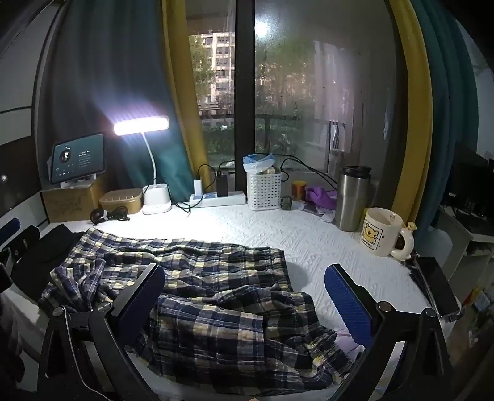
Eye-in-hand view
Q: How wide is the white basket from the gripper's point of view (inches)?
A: Around 4.0 inches across.
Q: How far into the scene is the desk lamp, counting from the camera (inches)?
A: 23.4 inches, roughly.
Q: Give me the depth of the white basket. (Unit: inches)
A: The camera is 22.1 inches from the white basket.
